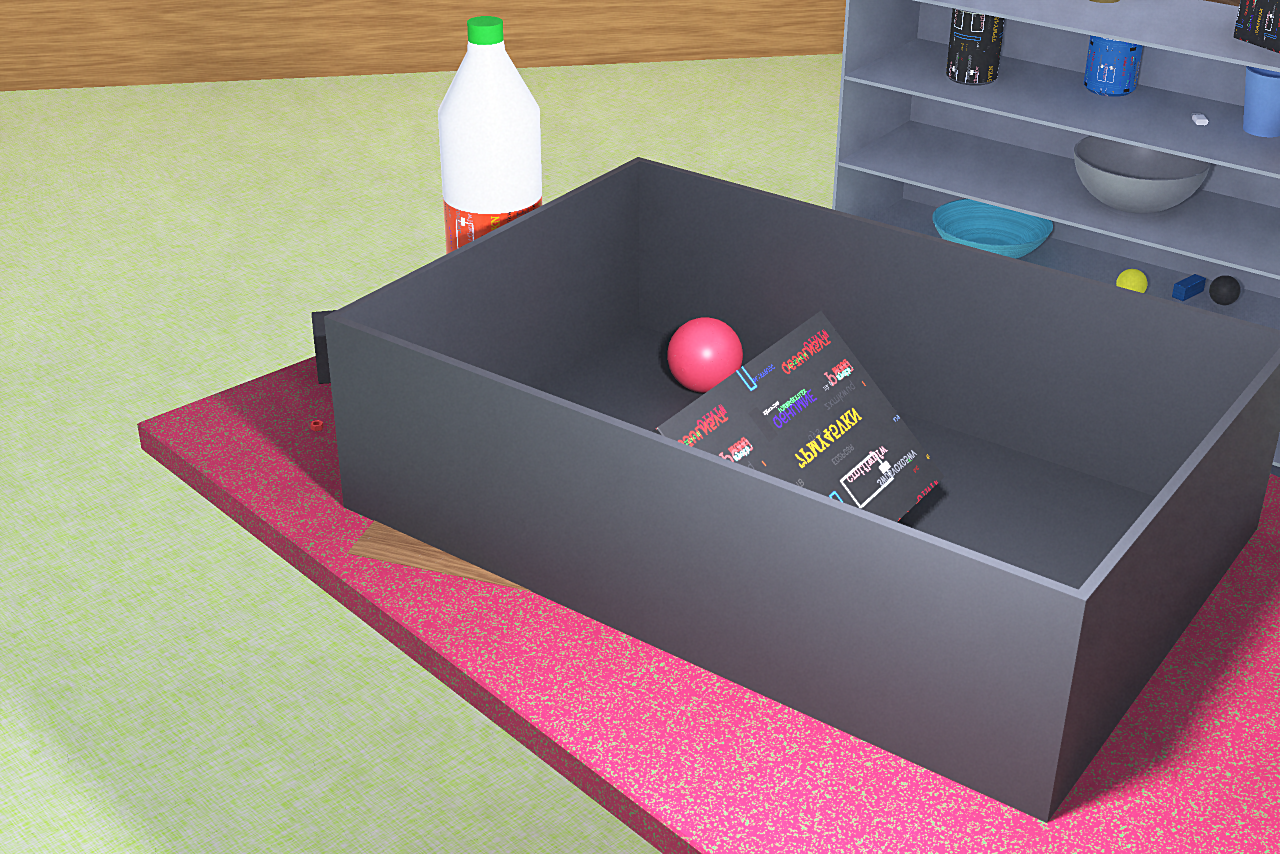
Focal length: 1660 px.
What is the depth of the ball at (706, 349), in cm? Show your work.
Real size ~ 6.4 cm
Edge pixels: (673, 373), (732, 331)
Apparent size = sqrt((732 - 673)**2 + (373 - 331)**2) = 72 px
Depth = focal length * real size / apparent size = 1660 * 6.4 / 72 = 147.6 cm
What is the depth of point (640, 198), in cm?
152.7
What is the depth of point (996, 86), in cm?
239.0
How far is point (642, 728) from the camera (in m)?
1.099
